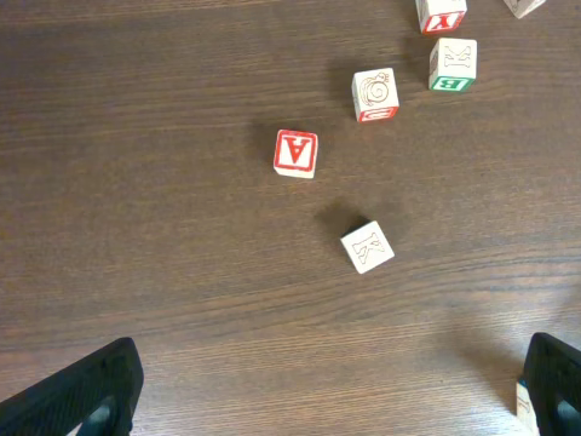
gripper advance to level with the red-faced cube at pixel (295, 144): 221 mm
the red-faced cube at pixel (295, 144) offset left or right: Left by 30 mm
